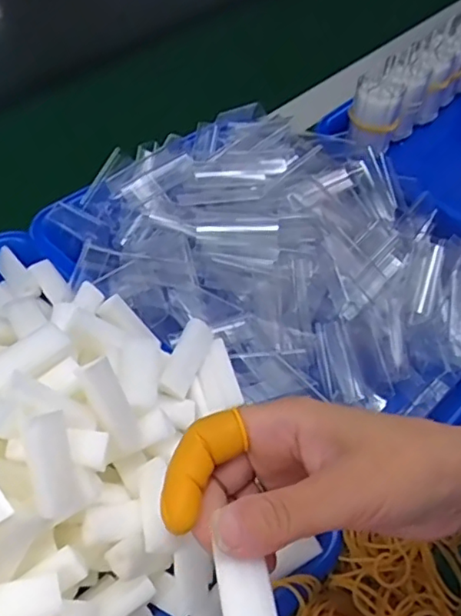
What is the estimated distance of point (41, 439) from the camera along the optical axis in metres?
0.257

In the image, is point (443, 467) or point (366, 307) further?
point (366, 307)

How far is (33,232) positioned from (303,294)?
211 millimetres

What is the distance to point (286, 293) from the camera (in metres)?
0.390

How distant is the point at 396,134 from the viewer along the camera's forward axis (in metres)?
0.559

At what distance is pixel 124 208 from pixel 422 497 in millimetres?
324

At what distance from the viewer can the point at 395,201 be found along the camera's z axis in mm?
461

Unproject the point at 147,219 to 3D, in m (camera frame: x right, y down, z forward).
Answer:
(-0.063, -0.066, 0.452)

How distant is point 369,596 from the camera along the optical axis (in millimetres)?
297

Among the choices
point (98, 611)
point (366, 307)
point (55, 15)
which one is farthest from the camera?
point (55, 15)

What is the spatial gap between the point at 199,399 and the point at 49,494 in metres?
0.110

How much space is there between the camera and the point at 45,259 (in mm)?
434

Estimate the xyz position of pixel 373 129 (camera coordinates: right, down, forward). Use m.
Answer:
(0.122, -0.151, 0.515)

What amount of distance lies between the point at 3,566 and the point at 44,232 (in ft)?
0.858

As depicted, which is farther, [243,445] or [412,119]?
[412,119]

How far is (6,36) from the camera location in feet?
6.794

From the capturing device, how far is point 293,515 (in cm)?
21.2

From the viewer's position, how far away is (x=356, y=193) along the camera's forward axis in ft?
1.441

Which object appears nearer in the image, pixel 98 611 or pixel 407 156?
pixel 98 611

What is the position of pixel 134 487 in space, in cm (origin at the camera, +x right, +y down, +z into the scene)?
(-5.2, 9.7, 31.0)

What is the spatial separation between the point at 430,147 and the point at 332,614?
0.456m

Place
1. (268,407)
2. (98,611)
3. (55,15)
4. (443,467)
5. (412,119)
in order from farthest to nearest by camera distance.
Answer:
(55,15)
(412,119)
(98,611)
(268,407)
(443,467)

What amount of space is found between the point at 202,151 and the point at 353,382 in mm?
242
